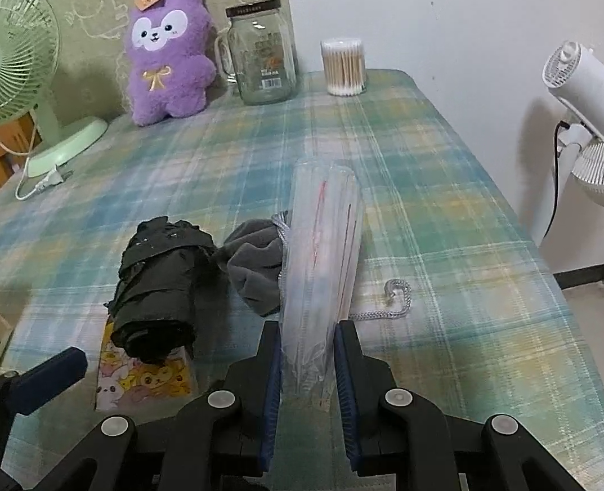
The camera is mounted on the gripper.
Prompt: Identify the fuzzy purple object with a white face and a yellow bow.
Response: It is a purple plush toy.

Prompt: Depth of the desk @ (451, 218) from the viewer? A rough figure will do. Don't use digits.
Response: Two hundred twenty-five millimetres

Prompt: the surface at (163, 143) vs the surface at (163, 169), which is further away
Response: The surface at (163, 143)

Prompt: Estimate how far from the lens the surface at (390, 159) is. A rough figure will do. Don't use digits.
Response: Two hundred eighty-nine millimetres

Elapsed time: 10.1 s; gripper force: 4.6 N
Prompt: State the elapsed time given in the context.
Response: The elapsed time is 10.1 s.

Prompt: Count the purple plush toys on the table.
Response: One plush toy

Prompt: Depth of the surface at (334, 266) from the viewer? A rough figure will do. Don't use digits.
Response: One hundred thirty-two millimetres

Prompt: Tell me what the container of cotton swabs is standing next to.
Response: The container of cotton swabs is next to a glass jar with a handle and a dark lid.

